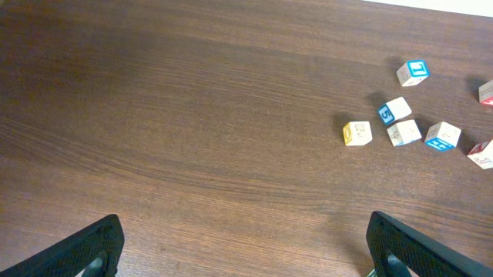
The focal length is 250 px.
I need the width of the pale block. 4.1 centimeters
